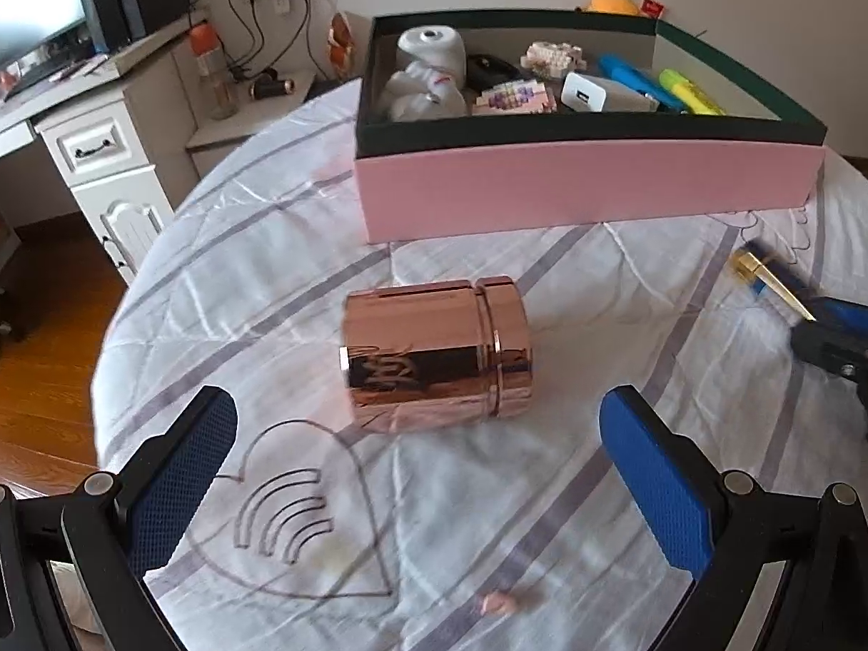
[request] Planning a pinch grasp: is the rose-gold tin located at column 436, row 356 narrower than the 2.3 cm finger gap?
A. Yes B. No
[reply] B
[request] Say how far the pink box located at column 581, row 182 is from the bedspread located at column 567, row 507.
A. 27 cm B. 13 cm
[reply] B
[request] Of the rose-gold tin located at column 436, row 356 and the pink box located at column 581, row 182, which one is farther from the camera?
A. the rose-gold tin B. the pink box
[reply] B
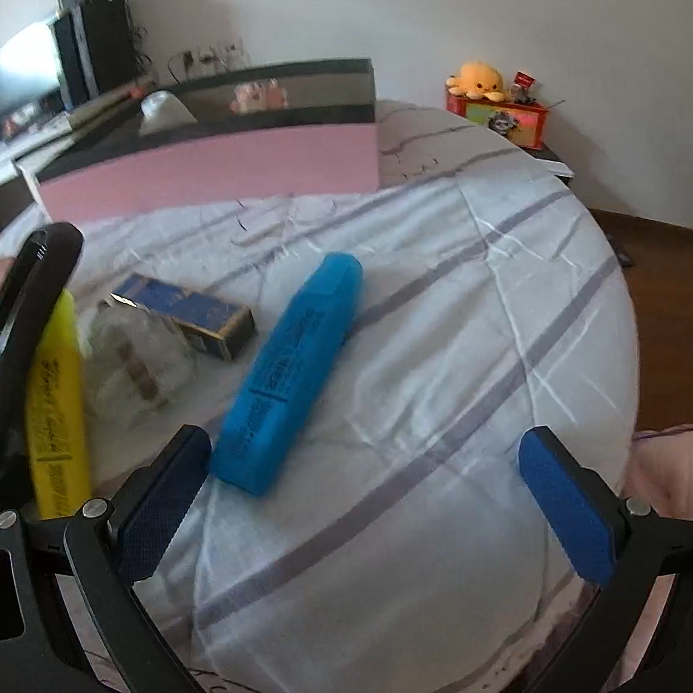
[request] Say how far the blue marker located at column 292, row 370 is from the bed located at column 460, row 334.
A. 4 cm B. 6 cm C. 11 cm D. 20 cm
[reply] B
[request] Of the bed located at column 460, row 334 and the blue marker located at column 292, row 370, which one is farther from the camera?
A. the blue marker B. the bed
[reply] B
